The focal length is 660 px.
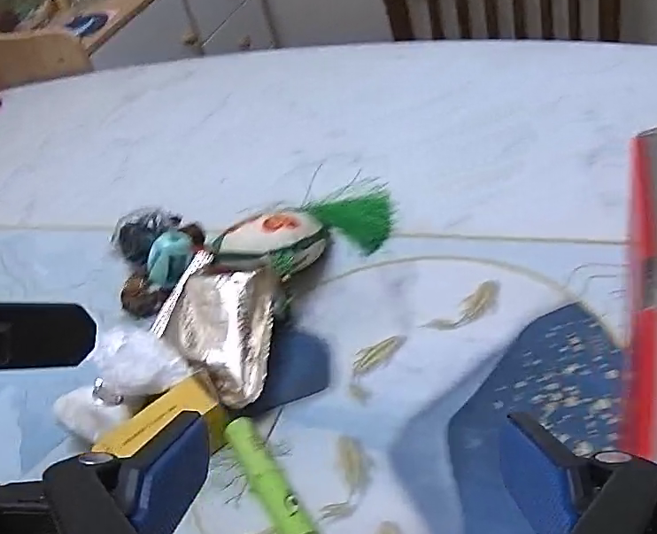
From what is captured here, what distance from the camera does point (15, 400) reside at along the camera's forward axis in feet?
1.367

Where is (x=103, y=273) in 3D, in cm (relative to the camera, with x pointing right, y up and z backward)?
(-17.7, -0.5, -50.0)

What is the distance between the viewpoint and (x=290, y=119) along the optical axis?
60.4 centimetres

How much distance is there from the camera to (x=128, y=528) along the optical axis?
74mm

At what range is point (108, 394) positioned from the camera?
362 mm

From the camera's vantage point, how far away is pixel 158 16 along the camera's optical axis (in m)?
1.010

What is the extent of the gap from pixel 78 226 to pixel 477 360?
1.235ft

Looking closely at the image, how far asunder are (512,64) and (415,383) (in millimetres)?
372

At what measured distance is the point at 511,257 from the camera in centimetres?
41.2

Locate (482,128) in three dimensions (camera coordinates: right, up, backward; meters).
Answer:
(0.125, 0.113, -0.526)

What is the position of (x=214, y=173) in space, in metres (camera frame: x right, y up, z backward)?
(-0.099, 0.081, -0.567)

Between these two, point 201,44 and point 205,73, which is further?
point 201,44

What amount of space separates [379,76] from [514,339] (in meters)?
0.356

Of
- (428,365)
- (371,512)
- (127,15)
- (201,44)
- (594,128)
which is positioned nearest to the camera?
(371,512)

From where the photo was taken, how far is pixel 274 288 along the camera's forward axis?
1.287 feet

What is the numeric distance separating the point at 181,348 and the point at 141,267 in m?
0.130

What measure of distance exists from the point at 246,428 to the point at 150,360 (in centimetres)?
6.9

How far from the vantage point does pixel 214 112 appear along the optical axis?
0.657m

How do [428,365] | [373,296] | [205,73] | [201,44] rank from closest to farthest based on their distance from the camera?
[428,365] → [373,296] → [205,73] → [201,44]

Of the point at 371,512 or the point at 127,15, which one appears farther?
the point at 127,15

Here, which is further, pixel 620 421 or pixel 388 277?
pixel 388 277

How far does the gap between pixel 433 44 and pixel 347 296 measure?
1.167ft

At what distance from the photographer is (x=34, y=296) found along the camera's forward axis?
0.500 meters
